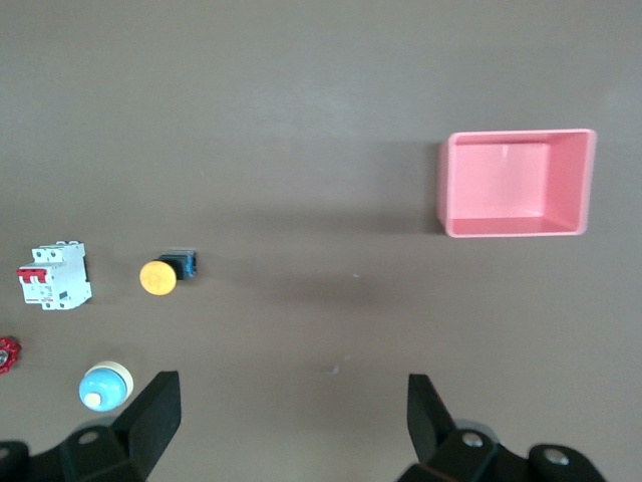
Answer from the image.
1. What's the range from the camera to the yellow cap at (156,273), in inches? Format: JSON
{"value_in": 16.7}
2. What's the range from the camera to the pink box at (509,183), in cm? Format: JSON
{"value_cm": 47.0}
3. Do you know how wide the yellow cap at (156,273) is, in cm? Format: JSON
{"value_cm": 4.1}
